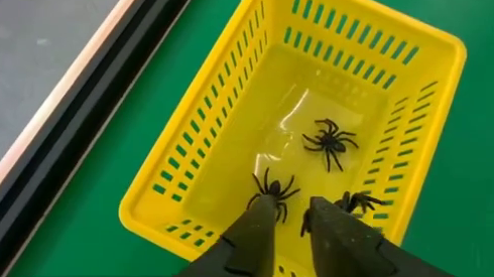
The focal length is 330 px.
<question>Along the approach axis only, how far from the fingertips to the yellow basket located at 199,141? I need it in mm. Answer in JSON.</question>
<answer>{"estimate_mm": 68}</answer>
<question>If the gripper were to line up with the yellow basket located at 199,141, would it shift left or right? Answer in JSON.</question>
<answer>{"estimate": "left"}</answer>
